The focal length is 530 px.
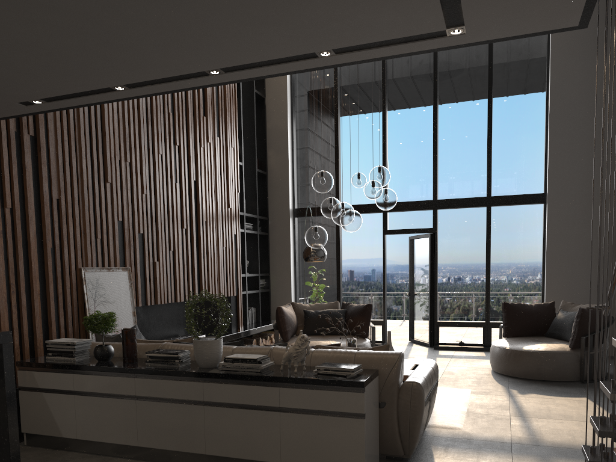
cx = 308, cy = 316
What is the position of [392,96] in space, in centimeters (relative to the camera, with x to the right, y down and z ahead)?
(145, -378, 903)

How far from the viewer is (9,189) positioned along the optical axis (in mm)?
4419

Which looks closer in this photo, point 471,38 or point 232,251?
point 471,38

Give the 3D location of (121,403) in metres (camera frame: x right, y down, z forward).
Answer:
(-1.39, 0.64, 3.92)

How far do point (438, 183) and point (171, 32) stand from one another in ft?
22.4

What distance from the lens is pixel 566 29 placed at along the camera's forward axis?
9.24ft

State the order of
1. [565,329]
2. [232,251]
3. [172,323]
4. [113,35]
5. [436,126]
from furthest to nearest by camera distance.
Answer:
[436,126]
[232,251]
[172,323]
[565,329]
[113,35]

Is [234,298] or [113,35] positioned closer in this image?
[113,35]

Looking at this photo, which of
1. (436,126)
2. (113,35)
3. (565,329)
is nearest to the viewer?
(113,35)

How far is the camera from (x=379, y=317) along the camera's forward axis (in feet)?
31.0

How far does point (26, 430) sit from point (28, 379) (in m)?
0.42

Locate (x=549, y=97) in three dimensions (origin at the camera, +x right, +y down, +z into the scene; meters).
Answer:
(3.66, -3.32, 7.98)

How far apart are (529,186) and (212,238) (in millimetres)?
5080

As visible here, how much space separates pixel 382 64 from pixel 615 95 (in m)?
3.60

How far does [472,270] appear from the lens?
348 inches

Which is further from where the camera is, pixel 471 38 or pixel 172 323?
pixel 172 323

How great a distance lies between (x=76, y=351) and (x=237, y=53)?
2610 mm

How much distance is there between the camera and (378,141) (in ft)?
30.1

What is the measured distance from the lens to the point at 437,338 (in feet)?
29.8

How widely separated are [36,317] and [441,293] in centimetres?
642

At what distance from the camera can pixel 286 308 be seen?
7.54m

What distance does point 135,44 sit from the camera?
290 centimetres

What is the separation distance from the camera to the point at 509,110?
27.6 ft
